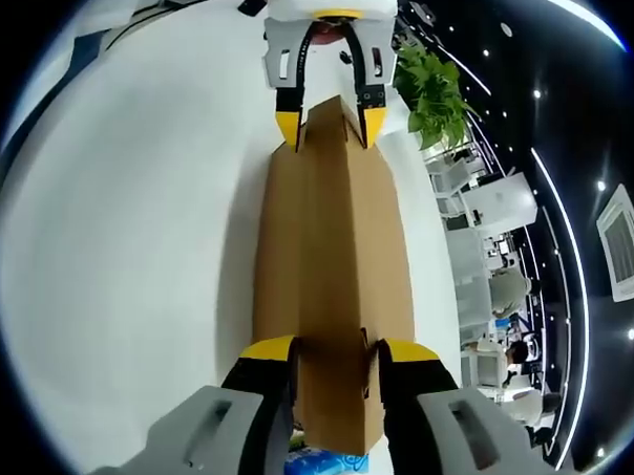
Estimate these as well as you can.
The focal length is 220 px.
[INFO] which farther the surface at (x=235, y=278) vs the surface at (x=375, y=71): surface at (x=235, y=278)
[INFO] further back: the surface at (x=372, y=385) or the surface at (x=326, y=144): surface at (x=326, y=144)
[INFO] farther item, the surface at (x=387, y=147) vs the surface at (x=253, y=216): surface at (x=387, y=147)
